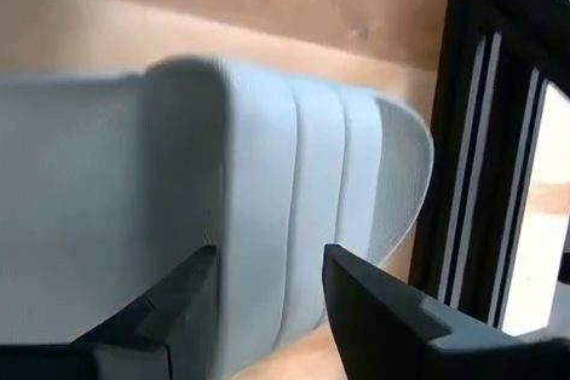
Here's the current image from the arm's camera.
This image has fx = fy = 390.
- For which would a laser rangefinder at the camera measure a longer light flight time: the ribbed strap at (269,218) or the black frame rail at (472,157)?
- The black frame rail
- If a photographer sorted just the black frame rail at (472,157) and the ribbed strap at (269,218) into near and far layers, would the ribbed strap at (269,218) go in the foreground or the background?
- The foreground
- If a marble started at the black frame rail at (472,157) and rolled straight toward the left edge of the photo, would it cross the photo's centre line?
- Yes
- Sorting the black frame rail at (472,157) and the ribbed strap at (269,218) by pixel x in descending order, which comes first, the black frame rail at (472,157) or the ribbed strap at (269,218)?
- The black frame rail
